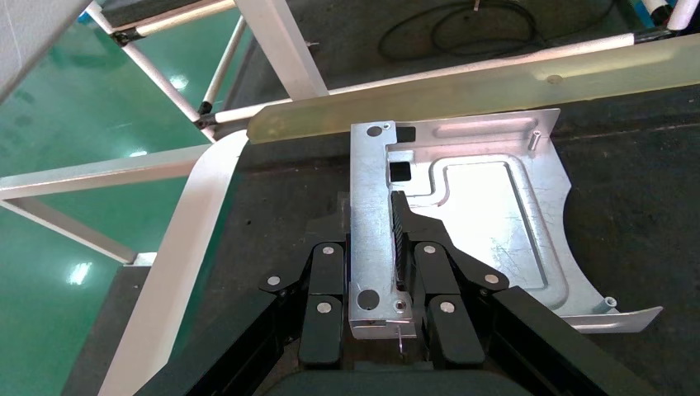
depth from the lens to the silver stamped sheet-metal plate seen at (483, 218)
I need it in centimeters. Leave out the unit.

19.3

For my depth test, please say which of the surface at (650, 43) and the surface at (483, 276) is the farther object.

surface at (650, 43)

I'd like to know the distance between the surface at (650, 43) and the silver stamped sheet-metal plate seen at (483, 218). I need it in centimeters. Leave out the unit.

16.5

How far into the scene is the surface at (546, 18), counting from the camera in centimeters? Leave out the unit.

87.2

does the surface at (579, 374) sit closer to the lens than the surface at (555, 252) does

Yes

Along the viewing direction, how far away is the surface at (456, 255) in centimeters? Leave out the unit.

11.8

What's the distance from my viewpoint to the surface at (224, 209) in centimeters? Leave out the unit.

25.7

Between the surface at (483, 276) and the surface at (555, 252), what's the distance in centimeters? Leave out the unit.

8.9

